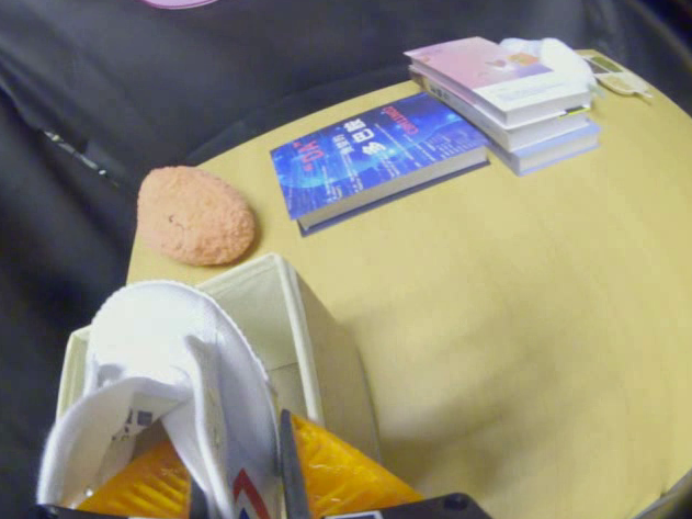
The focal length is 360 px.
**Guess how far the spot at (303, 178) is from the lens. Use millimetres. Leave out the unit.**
450

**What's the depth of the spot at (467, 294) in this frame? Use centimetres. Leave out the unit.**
33.9

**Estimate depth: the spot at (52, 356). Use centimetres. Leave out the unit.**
43.7

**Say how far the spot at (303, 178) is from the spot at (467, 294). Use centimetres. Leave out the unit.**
25.7

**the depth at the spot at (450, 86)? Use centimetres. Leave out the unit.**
43.1

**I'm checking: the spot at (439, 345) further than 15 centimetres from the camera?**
Yes

